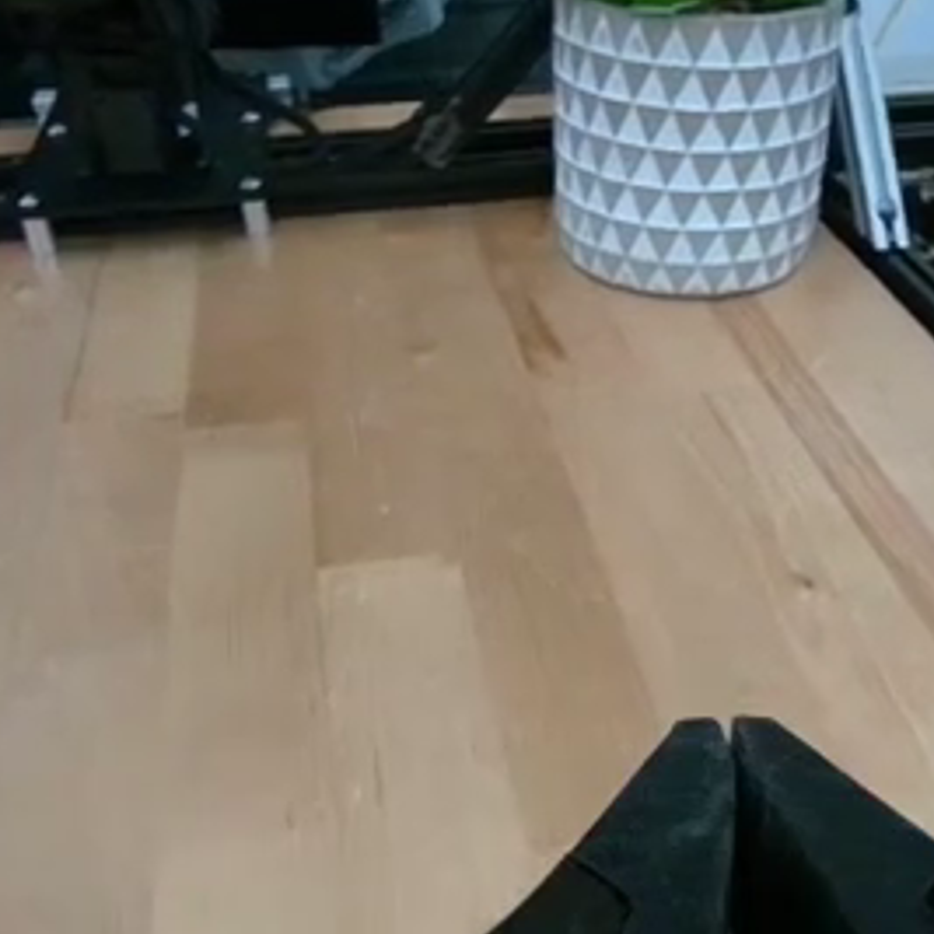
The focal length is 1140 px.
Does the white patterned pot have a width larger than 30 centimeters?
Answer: No.
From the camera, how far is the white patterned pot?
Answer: 47.2 centimeters.
